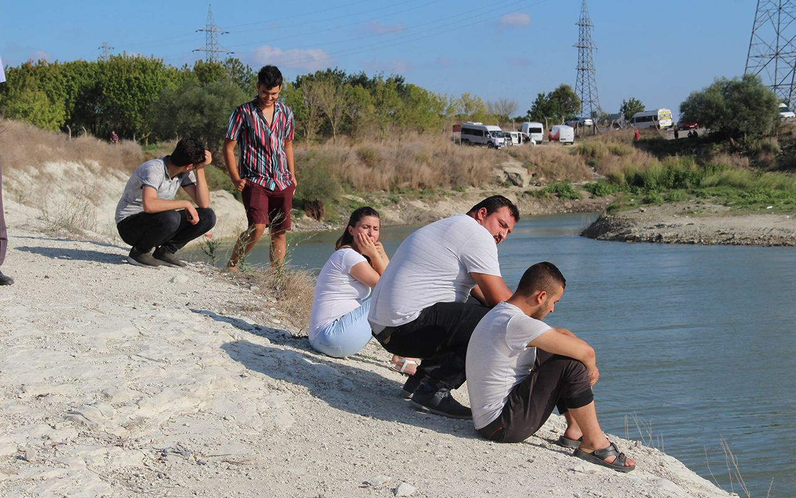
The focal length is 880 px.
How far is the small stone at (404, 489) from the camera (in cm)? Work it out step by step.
Edge pixels: (392, 489), (416, 489)
Physical size: about 10.7 cm
Size in the image = 416 - 392 = 24 px
Depth = focal length * physical size / size in the image = 880 * 10.7 / 24 = 392.3 cm
